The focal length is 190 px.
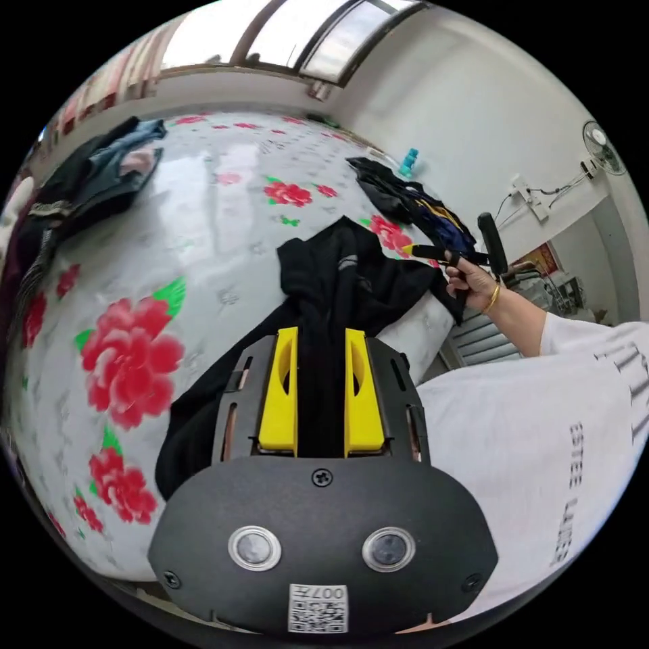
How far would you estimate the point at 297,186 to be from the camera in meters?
0.404

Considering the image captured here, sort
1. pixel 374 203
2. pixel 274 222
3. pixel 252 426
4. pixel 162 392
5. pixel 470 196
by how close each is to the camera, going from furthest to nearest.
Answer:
pixel 470 196 → pixel 374 203 → pixel 274 222 → pixel 162 392 → pixel 252 426

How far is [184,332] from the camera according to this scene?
191 millimetres

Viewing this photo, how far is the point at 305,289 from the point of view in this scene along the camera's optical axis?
0.248m

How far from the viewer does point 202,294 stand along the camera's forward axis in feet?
0.696

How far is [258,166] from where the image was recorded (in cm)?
38.6

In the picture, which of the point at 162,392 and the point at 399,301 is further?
the point at 399,301

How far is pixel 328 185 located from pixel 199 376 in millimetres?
581

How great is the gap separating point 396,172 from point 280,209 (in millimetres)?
1073

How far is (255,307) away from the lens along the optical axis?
9.59 inches

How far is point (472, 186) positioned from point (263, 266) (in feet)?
4.335

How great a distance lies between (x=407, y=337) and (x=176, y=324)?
373 millimetres

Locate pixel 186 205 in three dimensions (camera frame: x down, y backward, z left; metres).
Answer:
(-0.238, -0.253, 0.268)

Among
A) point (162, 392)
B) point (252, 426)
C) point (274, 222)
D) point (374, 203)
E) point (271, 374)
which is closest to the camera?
point (252, 426)

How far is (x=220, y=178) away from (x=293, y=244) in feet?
0.961

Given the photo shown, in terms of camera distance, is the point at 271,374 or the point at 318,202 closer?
the point at 271,374

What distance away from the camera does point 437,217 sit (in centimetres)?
59.9

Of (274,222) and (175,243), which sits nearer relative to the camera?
(175,243)

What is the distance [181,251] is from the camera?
0.213m

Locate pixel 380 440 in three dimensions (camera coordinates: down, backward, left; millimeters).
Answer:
(41, -62, -20)

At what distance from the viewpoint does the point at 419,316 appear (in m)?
0.387

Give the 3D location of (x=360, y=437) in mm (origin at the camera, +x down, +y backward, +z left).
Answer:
(39, -63, -12)

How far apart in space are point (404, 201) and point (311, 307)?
629 millimetres
